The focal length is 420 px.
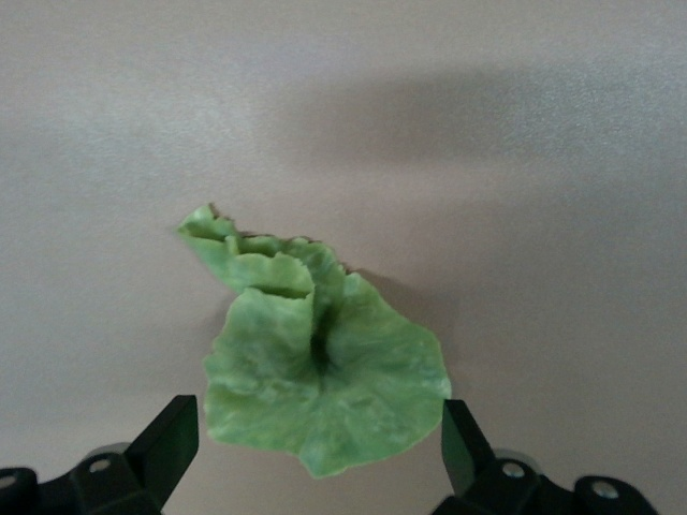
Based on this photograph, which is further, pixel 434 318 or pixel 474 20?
pixel 434 318

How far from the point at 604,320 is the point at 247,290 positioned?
0.524 feet

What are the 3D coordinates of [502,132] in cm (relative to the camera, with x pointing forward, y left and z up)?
(16.4, -6.2, 5.1)

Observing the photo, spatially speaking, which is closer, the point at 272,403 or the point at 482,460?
the point at 482,460

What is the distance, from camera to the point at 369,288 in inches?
6.81

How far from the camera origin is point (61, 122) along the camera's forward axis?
16.5 centimetres

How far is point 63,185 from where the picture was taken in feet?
0.563

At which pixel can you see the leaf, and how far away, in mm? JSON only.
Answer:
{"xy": [322, 370], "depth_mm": 189}

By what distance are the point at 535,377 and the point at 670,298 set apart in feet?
0.223

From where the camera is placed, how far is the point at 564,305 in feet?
0.608

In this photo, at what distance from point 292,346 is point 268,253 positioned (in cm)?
4.1

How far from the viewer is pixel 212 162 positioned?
0.553 feet

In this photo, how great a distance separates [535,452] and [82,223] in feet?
0.784

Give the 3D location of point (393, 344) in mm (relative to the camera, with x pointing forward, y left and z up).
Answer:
(181, -20, -36)

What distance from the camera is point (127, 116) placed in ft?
0.537

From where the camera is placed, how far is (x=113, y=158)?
0.168m

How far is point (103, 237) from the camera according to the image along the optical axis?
0.178 meters
